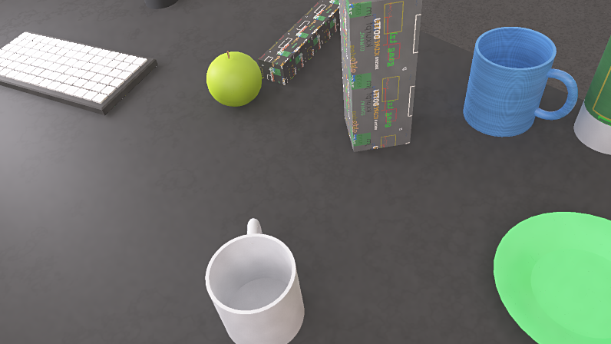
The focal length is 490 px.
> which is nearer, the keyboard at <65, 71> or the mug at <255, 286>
the mug
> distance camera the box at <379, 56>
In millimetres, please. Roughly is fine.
511 mm
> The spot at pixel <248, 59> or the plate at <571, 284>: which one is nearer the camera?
the plate at <571, 284>
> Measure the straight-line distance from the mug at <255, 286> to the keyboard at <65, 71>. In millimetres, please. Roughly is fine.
513 mm
